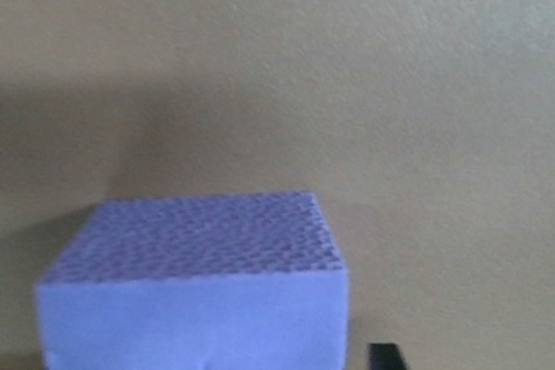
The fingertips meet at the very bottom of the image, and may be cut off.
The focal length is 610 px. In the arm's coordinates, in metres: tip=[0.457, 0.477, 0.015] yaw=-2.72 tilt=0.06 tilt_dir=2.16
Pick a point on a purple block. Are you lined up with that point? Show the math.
Purple block: at (195, 355)
Where the gripper would land: (228, 366)
Gap right in the image ≈ -0.004 m
Gap up in the image ≈ 0.028 m
Image right, in the arm's axes = (cos(yaw), sin(yaw)) = (cos(-2.72), sin(-2.72)) = (-0.912, -0.409)
Image up, in the arm's axes = (-sin(yaw), cos(yaw)) = (0.409, -0.912)
Move = gap right × image right + gap up × image up = -0.004 × (-0.912, -0.409) + 0.028 × (0.409, -0.912) = (0.015, -0.024) m
Goal = tip + move = (0.457, 0.477) + (0.015, -0.024) = (0.472, 0.453) m
Length of the move = √(0.015² + (-0.024)²) = 0.028 m
Lined up (within 0.02 m)? 0.028 ≥ 0.02, so no
